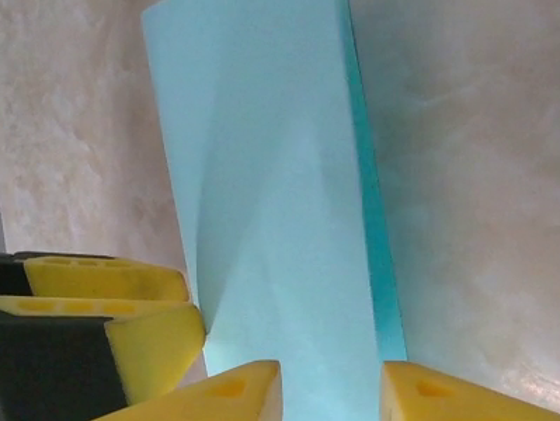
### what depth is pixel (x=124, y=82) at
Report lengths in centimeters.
Somewhere near 29.9 centimeters.

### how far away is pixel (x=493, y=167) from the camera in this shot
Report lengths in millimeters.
I'd say 132 millimeters.

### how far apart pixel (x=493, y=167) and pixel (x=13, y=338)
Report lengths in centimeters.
Approximately 13.5 centimeters.

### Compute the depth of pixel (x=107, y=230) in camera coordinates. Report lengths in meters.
The depth is 0.356 meters.

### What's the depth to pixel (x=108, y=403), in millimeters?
166 millimeters from the camera.

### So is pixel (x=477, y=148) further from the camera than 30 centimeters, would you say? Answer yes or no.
no

